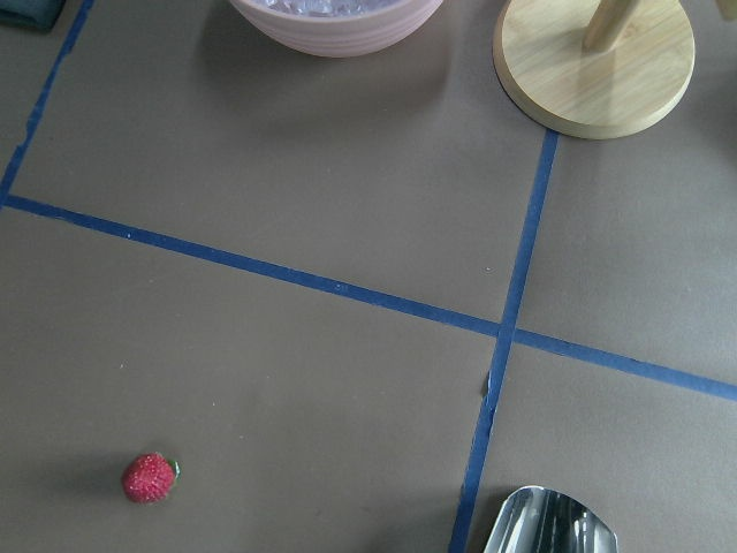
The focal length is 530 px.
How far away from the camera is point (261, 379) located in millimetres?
372

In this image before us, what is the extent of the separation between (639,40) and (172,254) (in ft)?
1.258

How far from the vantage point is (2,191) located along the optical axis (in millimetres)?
414

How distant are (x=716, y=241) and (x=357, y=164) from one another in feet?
0.862

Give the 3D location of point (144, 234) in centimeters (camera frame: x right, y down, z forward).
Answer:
(-16.9, -3.0, 40.0)

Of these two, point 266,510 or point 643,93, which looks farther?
point 643,93

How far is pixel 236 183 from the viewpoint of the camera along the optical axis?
40.4 cm

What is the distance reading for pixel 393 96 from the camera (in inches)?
16.25

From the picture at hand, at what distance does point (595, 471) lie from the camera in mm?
347

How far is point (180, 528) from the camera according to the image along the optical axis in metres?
0.354

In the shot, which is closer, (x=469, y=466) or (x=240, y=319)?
(x=469, y=466)

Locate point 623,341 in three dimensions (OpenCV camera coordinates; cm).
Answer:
(17.3, 4.6, 36.4)

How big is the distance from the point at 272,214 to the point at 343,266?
67mm

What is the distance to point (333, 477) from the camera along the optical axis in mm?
355

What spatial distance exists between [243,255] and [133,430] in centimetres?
14.3

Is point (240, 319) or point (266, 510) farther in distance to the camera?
point (240, 319)

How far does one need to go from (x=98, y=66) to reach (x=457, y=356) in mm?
368

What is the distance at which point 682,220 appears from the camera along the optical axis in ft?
1.245

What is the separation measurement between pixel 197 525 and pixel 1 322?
209 mm

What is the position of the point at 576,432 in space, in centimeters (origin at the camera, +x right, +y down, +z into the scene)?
(13.7, 10.5, 35.3)

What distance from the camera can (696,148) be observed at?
39.1 centimetres
